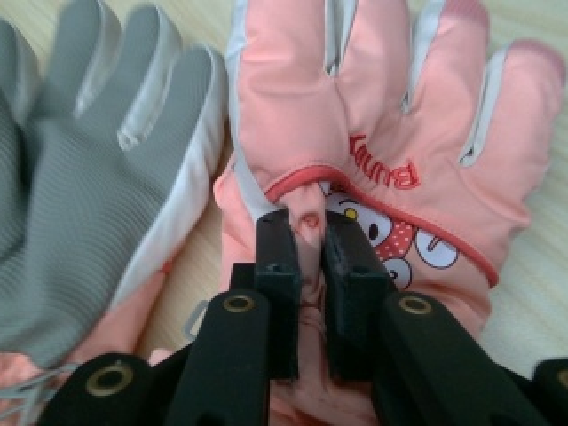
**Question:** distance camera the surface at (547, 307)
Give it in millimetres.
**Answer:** The surface at (547, 307) sits about 125mm away.

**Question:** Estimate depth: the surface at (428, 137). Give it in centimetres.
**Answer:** 11.8cm or so.

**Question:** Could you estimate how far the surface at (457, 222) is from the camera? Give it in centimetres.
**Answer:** 10.2cm or so.

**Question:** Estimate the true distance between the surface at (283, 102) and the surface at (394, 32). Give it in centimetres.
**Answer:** Looks like 4.8cm.

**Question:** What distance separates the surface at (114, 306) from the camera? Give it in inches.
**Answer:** Roughly 4.7in.

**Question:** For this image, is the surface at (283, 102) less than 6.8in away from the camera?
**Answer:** yes

